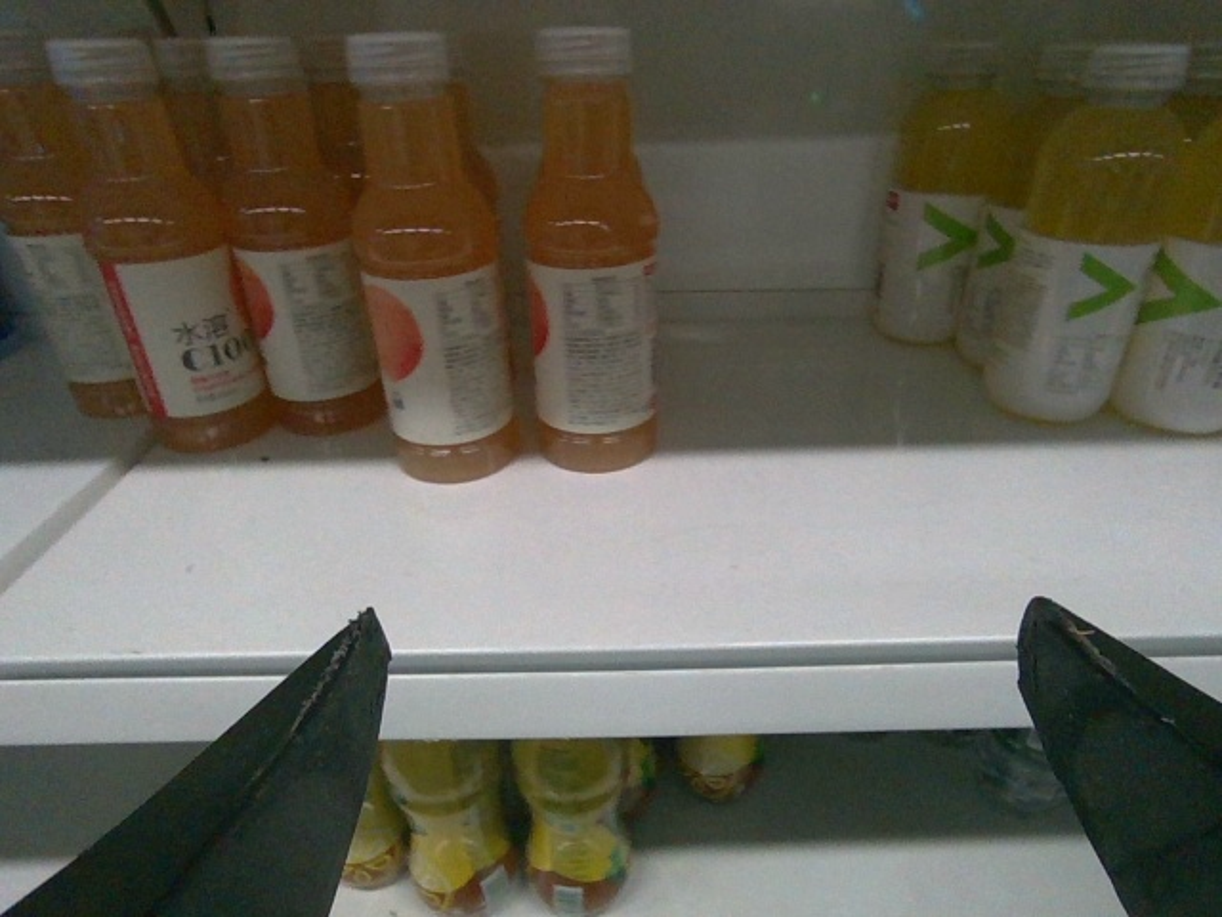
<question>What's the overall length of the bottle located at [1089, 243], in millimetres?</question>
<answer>I'd guess 183 mm.</answer>
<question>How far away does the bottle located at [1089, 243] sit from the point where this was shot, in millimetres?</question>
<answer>The camera is 379 mm from the bottle located at [1089, 243].</answer>
